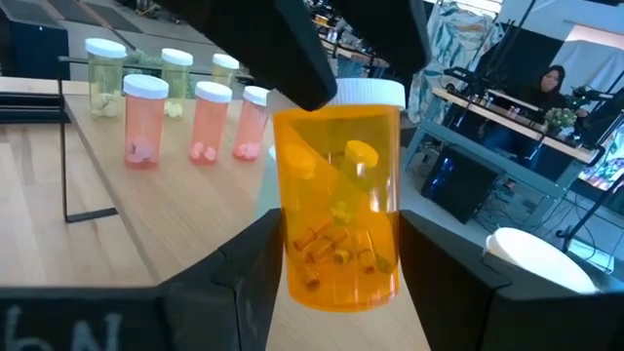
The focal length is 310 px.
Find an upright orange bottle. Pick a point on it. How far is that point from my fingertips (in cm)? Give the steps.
Where the fingertips would meet: at (341, 227), depth: about 10.9 cm
Upright orange bottle: at (340, 199), depth: about 9.4 cm
Forward = object depth - fingertip depth = 9.4 - 10.9 = -1.5 cm
Right of the fingertips: about -0.2 cm
Down from the fingertips: about -1.1 cm
Total distance = sqrt(forward^2 + right^2 + down^2) = sqrt((-1.5)^2 + (-0.2)^2 + (-1.1)^2) = 1.9 cm
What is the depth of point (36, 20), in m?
1.725
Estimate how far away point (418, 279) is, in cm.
8.8
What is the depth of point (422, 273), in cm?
8.6
